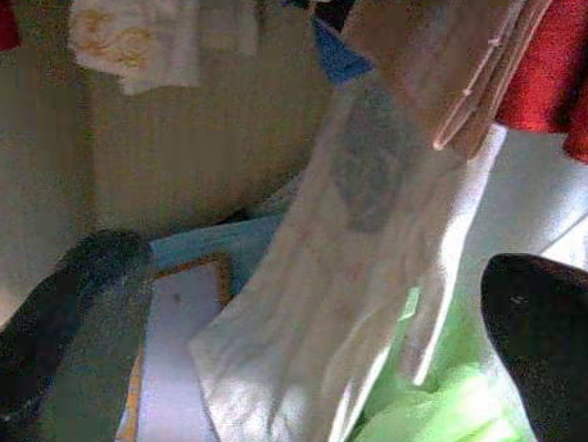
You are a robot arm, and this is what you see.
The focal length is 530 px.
depth from camera for point x=475, y=112
Reply in plain English.
16.5 centimeters, roughly.
what is distance of point x=159, y=396 to the camera
Reply in plain English.
53.1 centimeters.
depth check: point x=510, y=104 beyond the cream cloth @ x=347, y=296? Reply YES or NO.
NO.
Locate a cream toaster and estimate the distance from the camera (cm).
I can't find the cream toaster in this picture.
